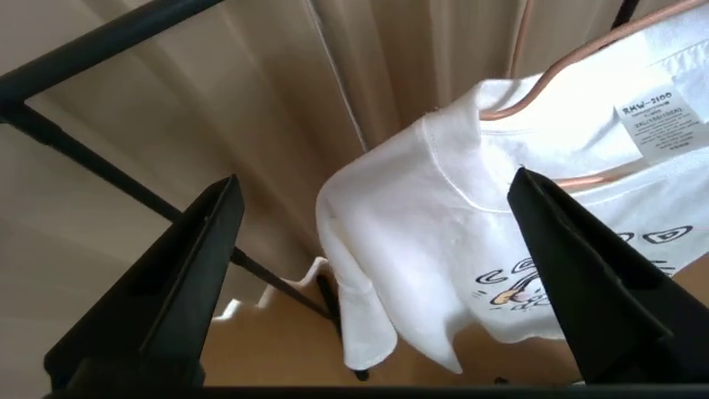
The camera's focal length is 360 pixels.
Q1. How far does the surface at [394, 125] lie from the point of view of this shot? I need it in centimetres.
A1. Approx. 86.0 centimetres.

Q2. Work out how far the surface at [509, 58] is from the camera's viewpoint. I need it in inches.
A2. Approx. 31.1 inches.

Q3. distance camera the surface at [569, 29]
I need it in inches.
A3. Approx. 29.4 inches.

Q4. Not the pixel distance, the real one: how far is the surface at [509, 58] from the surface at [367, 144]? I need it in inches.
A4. Approx. 14.3 inches.

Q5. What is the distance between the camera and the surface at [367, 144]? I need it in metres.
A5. Approx. 0.845 metres.

